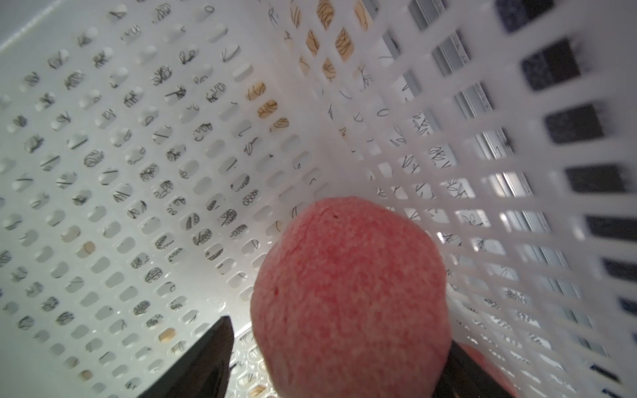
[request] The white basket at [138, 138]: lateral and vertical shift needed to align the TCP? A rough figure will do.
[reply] Shift 9 cm left and 6 cm up.
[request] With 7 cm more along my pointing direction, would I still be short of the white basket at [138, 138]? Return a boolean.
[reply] false
